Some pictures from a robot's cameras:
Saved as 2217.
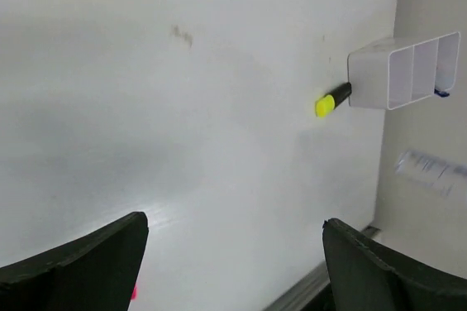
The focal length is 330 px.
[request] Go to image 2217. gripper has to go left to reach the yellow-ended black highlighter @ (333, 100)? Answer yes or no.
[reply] No.
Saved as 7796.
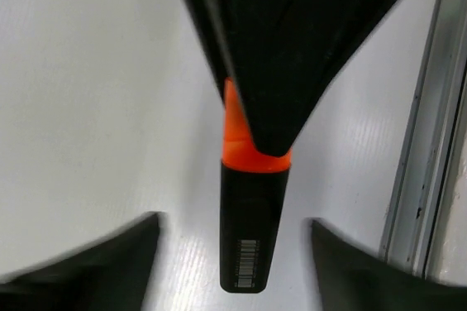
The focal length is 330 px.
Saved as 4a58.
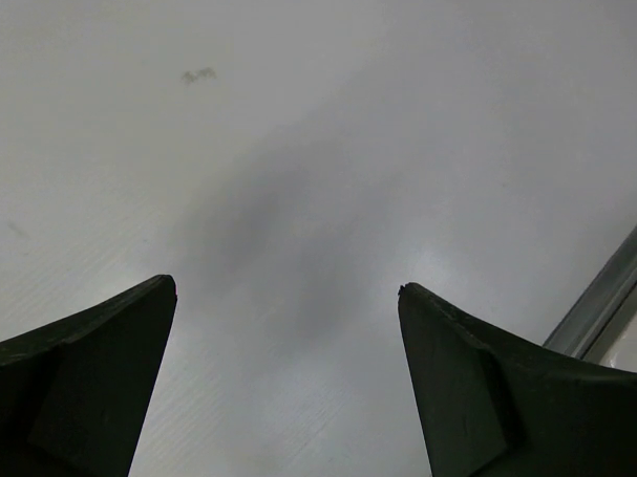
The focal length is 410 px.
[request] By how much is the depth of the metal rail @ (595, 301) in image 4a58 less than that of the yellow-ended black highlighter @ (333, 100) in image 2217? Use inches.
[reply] 3.9 inches.
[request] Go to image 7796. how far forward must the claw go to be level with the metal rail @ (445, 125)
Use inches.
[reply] About 6.9 inches.
